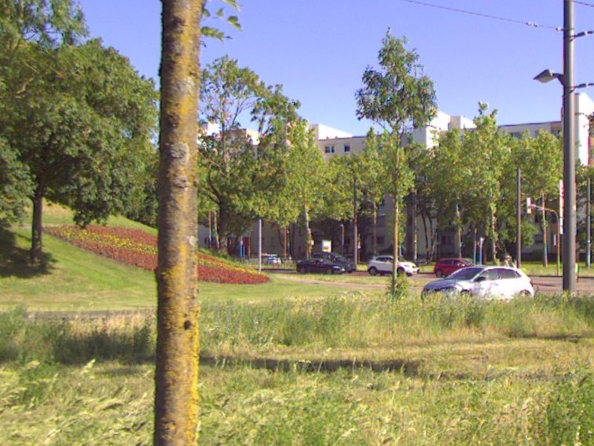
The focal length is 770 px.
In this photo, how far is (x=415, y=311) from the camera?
12.9 meters

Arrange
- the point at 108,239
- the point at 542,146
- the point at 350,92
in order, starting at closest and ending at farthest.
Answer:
the point at 350,92 < the point at 108,239 < the point at 542,146

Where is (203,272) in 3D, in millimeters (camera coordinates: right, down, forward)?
(-3882, 2019, 32598)

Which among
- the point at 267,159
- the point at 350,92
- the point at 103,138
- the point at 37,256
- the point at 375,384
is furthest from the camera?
the point at 267,159

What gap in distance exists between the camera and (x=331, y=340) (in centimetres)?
1075

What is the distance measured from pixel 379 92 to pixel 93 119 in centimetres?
1241

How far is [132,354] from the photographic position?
933cm

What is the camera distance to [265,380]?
776 centimetres

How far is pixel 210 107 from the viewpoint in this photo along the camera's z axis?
47792 mm

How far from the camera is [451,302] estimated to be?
1449 centimetres

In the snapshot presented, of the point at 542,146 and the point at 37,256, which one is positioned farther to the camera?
the point at 542,146

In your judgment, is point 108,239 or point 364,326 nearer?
point 364,326

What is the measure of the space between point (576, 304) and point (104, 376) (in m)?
9.93

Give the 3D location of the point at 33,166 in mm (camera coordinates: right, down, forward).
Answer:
(-9035, -1866, 27140)

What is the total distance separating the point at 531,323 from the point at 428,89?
6220mm

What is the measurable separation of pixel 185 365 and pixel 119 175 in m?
18.3

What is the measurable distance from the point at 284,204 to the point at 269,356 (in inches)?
1337

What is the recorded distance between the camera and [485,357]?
30.6 feet

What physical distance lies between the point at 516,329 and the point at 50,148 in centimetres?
1954

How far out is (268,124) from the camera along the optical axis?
145 ft

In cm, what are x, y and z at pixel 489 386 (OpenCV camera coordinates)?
(185, 151, 733)

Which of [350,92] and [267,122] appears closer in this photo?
[350,92]

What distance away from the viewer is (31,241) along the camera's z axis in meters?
28.7
